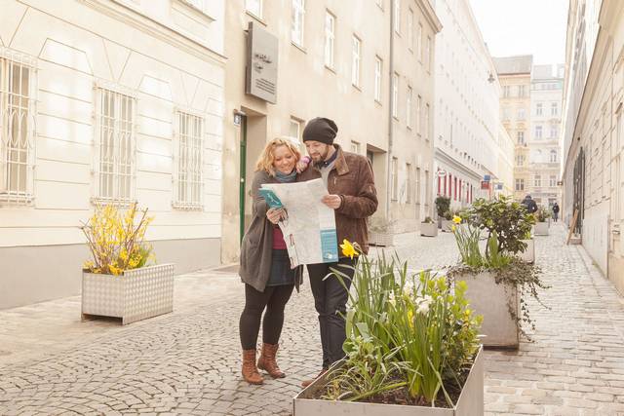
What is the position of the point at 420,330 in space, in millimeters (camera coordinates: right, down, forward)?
(440, 497, 2787)

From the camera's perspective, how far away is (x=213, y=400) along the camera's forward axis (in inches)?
166

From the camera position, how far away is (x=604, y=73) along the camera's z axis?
1361 cm

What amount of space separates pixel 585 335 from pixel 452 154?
35.4m

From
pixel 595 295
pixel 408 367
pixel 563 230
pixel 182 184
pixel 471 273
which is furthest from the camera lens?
pixel 563 230

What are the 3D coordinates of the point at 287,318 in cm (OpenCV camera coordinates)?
(-26, 117, 729)

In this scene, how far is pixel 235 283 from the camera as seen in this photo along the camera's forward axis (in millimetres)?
10133

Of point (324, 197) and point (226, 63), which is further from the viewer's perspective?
point (226, 63)

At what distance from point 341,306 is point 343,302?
27 millimetres

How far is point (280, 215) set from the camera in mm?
4180

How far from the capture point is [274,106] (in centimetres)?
1490

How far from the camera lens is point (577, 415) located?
4.00m

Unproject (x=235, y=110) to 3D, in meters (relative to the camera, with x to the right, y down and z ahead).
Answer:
(-1.48, -1.88, 13.30)

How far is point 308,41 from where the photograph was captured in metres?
16.8

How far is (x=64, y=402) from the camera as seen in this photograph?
13.6 feet

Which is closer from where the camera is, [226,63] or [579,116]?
[226,63]

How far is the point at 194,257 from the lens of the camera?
11.8 m

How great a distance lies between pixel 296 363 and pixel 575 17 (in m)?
32.5

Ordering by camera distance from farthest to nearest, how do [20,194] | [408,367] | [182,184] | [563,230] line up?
1. [563,230]
2. [182,184]
3. [20,194]
4. [408,367]

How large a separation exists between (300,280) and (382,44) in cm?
2049

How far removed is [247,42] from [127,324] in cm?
810

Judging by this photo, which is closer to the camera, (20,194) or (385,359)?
(385,359)

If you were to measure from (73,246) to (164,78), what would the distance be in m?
3.40
